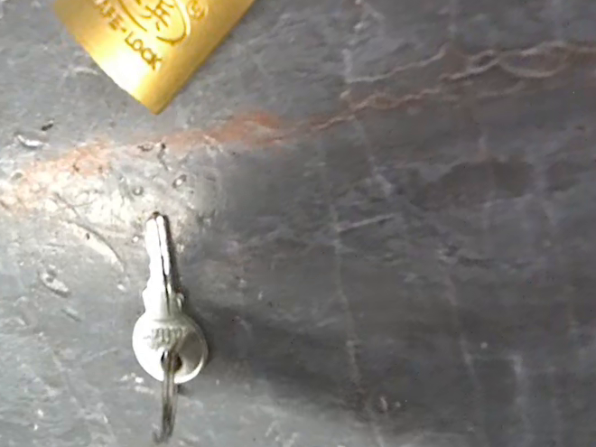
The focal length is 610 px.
Distance from camera to point (3, 147): does it exceed 4.7 cm? Return a boolean. True
Between point (31, 443) and point (19, 159), which is nearer the lens? Answer in a sentence. Between point (31, 443) and point (19, 159), the nearer to the camera turns out to be point (19, 159).
How much larger is the depth of point (101, 430) than that of point (330, 219)? I need it in centimeters. Answer in a sentence. The camera's distance to point (101, 430) is greater than its distance to point (330, 219) by 2.4 cm.
In this picture, how far from the camera is point (589, 235)? I need it in centimeters. Answer in a sentence. The picture puts point (589, 235) at a depth of 10.4 cm.
If I'm looking through this camera, how far away is point (145, 343)? I need it in centimeters. Answer in a sentence. The scene depth at point (145, 343) is 12.2 cm.
What is the direct line distance between point (589, 235) and point (145, 343)? I need it in centimeters. Answer in a sentence. Point (589, 235) and point (145, 343) sit about 8.0 cm from each other.
What is the distance between point (3, 147) and point (19, 159), measured point to point? I need it in centimeters. Answer in a sentence. The vector from point (3, 147) to point (19, 159) has a length of 0.4 cm.
